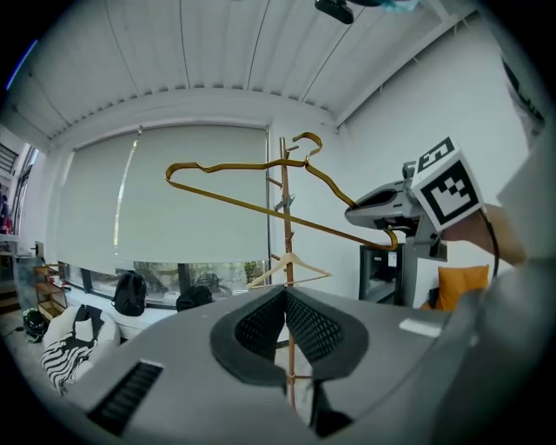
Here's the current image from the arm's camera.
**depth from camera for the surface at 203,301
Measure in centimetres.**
95.1

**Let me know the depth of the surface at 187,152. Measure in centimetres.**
119.2

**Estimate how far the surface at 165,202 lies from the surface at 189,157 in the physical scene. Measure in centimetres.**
54.7

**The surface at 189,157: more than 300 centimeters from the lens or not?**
no

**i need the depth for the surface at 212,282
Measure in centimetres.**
128.6

